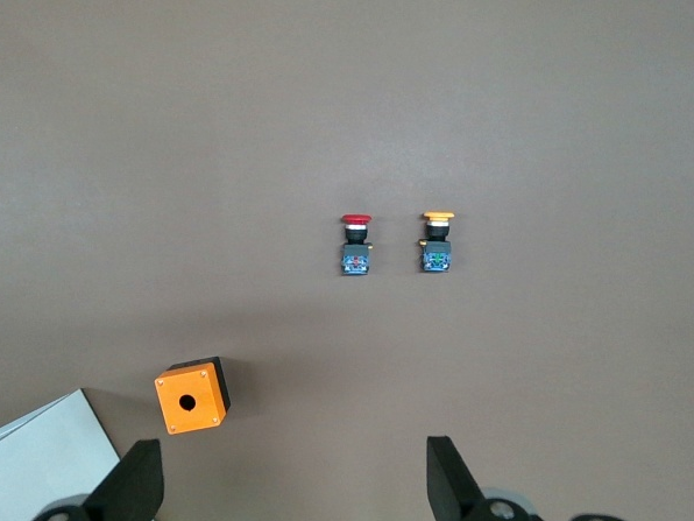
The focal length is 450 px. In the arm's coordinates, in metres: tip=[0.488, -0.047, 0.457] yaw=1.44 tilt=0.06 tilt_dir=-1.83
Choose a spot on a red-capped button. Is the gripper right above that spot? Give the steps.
Red-capped button: at (351, 218)
Spot straight below the gripper: (332, 288)
Offset right in the image ≈ 0.026 m
Offset up in the image ≈ 0.094 m
Image right, in the arm's axes = (cos(yaw), sin(yaw)) = (cos(1.44), sin(1.44)) = (0.130, 0.991)
Image up, in the arm's axes = (-sin(yaw), cos(yaw)) = (-0.991, 0.130)
Move = offset right * image right + offset up * image up = 0.026 * (0.130, 0.991) + 0.094 * (-0.991, 0.130) = (-0.090, 0.038) m
New position = tip + move = (0.488, -0.047) + (-0.090, 0.038) = (0.398, -0.009) m
Length of the move = sqrt((-0.090)^2 + 0.038^2) = 0.098 m
Lined up (within 0.02 m)? 0.098 >= 0.02, so no
